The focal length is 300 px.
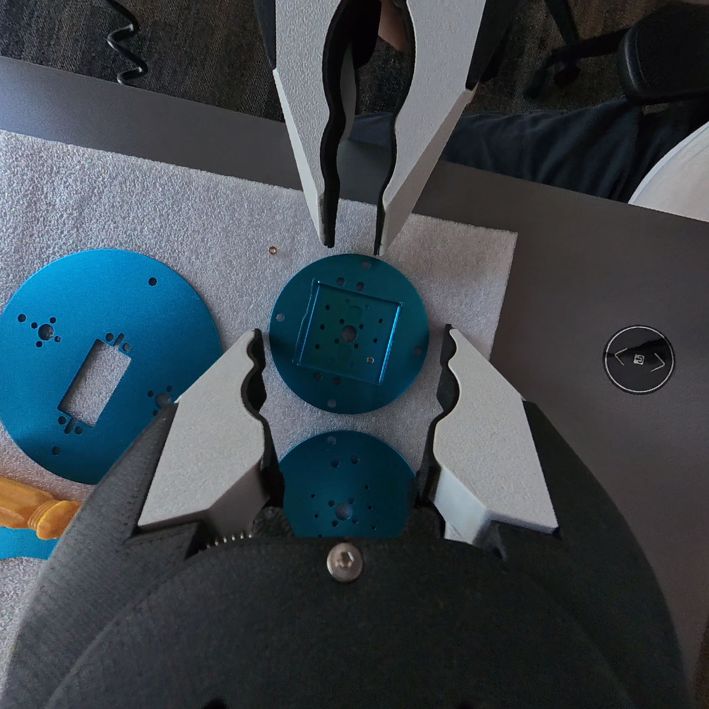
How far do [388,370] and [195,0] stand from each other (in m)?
1.346

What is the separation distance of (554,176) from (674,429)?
25.0cm

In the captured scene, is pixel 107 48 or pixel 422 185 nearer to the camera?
pixel 422 185

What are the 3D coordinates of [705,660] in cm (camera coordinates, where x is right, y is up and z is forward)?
(17.6, -15.3, 14.9)

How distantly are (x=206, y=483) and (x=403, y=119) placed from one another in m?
0.130

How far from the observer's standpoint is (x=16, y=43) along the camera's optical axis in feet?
2.837

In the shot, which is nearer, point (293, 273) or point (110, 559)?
point (110, 559)

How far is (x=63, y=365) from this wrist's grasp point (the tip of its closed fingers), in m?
0.150

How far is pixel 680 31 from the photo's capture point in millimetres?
249

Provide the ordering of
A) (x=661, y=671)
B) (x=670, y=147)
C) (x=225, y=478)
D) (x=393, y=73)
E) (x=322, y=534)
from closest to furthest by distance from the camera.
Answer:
(x=661, y=671) → (x=225, y=478) → (x=322, y=534) → (x=670, y=147) → (x=393, y=73)

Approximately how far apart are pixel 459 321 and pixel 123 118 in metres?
0.207

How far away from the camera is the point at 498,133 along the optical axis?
29.3 cm

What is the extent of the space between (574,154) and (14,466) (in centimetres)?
46.9

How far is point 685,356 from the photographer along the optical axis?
151 millimetres

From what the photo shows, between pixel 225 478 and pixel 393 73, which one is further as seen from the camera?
pixel 393 73

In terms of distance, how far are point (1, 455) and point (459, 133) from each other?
427mm

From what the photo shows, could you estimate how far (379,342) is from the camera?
0.149 m

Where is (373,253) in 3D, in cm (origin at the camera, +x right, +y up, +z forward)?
(1.0, 5.2, 15.3)

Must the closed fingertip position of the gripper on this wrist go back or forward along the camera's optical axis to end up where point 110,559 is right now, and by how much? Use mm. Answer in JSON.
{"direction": "back", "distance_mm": 99}

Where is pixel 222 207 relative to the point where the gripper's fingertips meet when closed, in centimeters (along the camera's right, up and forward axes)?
(-6.8, 6.2, 0.2)

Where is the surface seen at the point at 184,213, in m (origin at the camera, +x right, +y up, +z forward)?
(-0.089, 0.073, 0.155)

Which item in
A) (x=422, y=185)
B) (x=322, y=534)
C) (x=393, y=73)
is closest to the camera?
(x=422, y=185)

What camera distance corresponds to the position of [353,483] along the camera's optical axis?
0.149 metres

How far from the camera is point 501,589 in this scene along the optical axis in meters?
0.047

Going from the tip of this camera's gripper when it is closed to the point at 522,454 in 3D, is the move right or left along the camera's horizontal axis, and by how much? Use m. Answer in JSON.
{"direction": "right", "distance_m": 0.042}

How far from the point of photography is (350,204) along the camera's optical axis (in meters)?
0.153

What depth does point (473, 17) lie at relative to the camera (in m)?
0.091
